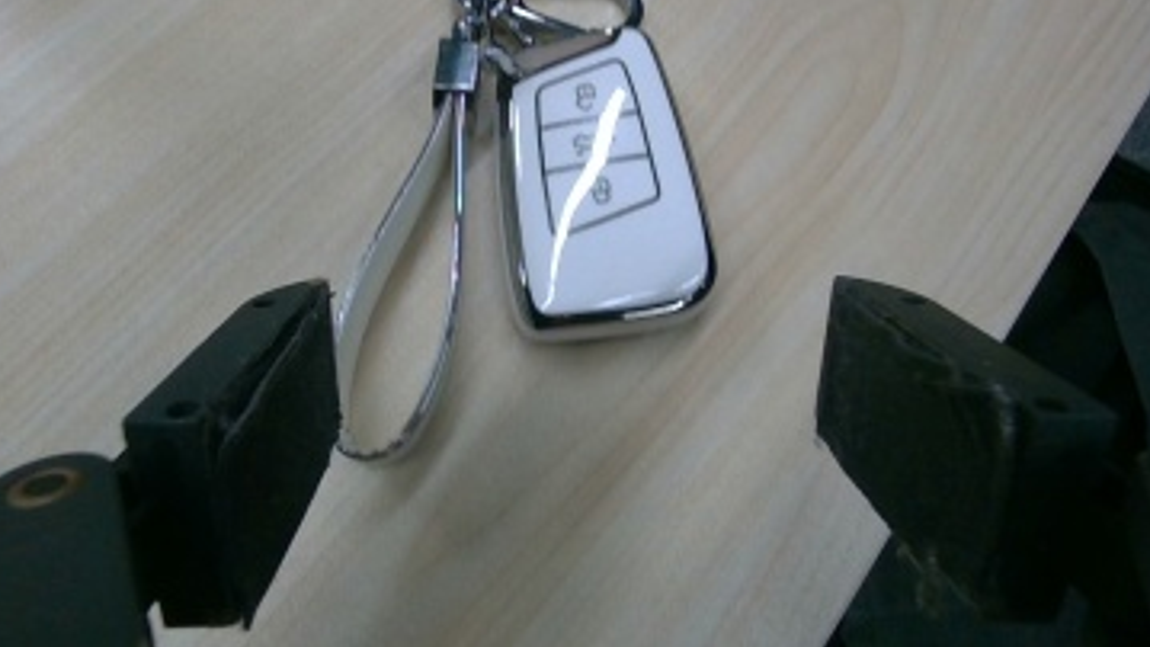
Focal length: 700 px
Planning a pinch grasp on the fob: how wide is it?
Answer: Around 3.8 cm
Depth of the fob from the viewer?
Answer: Around 13.6 cm
